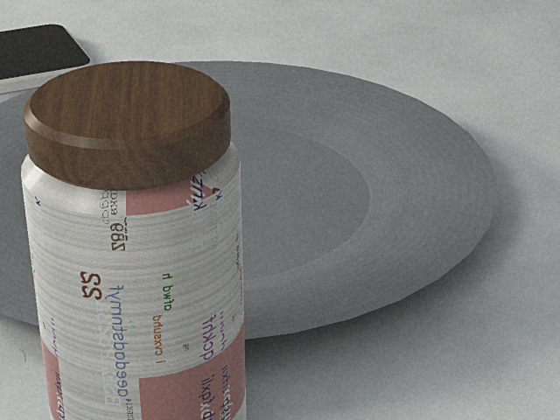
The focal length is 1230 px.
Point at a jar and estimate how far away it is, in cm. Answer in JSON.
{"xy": [136, 243], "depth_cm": 32.6}
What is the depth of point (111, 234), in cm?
32.4
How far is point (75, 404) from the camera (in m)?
0.359
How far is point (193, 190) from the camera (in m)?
0.329
